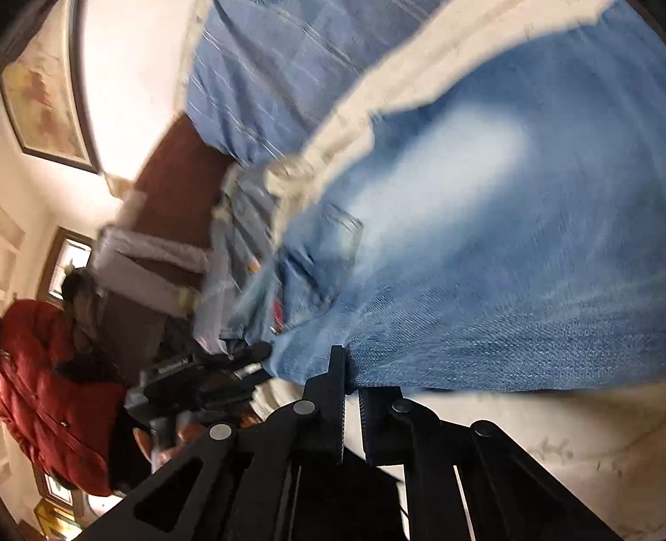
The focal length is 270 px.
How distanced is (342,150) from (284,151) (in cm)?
25.0

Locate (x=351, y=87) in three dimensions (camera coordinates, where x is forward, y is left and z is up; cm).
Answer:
(40.9, -3.0, 33.1)

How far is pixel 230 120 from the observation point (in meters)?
0.58

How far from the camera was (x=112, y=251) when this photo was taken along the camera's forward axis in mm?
615

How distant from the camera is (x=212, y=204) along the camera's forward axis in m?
0.77

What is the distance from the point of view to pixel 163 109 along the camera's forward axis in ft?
2.66

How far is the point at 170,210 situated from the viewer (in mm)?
722

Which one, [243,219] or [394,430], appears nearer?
[394,430]

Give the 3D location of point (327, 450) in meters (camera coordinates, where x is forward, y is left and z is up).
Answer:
(0.063, 0.002, -0.050)

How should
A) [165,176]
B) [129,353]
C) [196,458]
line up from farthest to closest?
[165,176]
[129,353]
[196,458]

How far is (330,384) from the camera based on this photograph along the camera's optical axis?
0.310 ft

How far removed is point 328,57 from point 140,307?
0.78 metres

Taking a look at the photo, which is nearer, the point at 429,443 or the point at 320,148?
the point at 429,443

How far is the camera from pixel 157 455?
0.520 feet

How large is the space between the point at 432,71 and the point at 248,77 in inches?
17.14

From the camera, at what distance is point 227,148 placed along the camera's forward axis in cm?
68.3

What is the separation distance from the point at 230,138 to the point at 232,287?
41.2cm

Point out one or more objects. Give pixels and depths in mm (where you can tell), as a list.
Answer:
- jeans (516,244)
- brown headboard (181,174): 741 mm
- red jacket (36,390)
